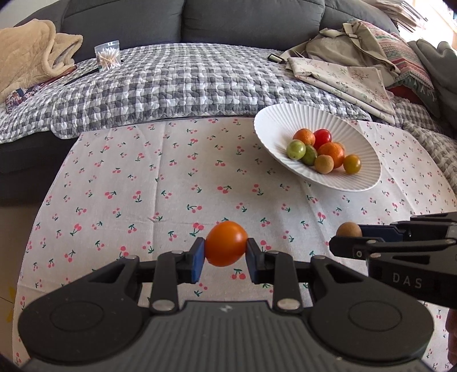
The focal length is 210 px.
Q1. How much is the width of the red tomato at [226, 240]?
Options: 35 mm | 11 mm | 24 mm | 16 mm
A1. 35 mm

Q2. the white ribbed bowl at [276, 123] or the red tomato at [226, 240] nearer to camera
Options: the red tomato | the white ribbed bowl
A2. the red tomato

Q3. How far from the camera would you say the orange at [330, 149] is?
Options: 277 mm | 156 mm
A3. 277 mm

